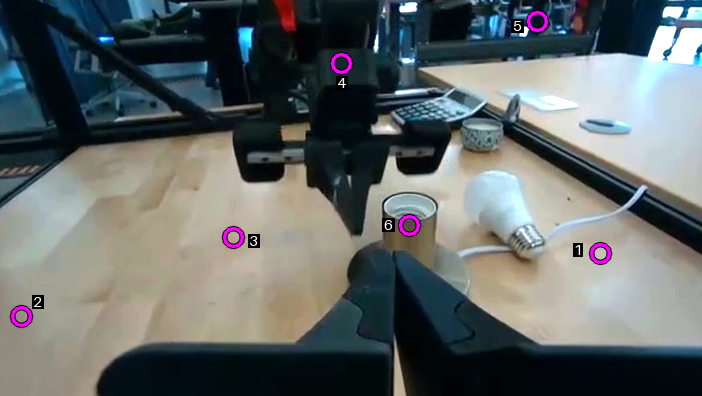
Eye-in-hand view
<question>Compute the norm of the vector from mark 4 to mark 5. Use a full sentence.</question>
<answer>Between mark 4 and mark 5, the distance is 283.9 centimetres.</answer>
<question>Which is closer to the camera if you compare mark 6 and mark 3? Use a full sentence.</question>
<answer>From the camera's viewpoint, the closer of mark 6 and mark 3 is mark 6.</answer>
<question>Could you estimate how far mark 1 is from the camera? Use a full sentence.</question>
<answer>Relative to the camera, mark 1 sits at a depth of 32.9 centimetres.</answer>
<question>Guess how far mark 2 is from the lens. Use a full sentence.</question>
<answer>From the lens, mark 2 is about 30.3 centimetres away.</answer>
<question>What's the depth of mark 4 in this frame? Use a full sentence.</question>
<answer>From where the picture was taken, mark 4 is about 29.2 centimetres away.</answer>
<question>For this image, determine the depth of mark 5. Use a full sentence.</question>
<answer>From where the picture was taken, mark 5 is about 254.4 centimetres away.</answer>
